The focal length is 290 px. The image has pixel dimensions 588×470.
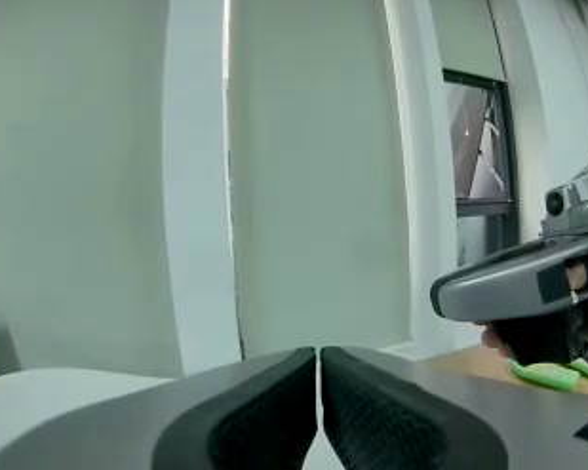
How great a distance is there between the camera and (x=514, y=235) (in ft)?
4.907

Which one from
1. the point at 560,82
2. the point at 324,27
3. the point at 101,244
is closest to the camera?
the point at 101,244

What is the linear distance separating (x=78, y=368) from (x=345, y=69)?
1.696 metres

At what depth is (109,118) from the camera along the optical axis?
0.957 metres

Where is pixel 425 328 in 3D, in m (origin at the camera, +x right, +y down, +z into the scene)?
(0.580, 0.427, 1.188)

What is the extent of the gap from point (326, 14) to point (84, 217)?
1.344m

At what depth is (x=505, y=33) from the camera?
128.8 centimetres

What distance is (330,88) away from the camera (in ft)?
3.693

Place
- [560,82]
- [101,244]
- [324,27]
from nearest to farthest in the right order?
[101,244] → [324,27] → [560,82]

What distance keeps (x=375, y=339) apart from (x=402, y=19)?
1.501 meters

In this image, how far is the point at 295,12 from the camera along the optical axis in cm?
106.8

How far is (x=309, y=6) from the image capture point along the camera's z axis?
1.077 m

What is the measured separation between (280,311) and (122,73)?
114.9 centimetres

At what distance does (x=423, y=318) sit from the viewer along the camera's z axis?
1.194 meters

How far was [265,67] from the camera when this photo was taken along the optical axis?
1068 mm

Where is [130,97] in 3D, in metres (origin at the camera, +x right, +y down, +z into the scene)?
(-0.644, -0.519, 0.966)

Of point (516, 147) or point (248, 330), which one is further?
point (516, 147)

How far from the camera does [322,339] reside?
3.938ft

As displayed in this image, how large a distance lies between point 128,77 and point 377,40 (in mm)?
1117

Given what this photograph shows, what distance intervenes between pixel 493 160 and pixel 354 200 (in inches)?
44.68

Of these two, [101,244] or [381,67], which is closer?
[101,244]

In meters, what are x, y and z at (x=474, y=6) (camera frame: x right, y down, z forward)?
(1.130, -1.433, 1.283)

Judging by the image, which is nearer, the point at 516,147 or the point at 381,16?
the point at 381,16
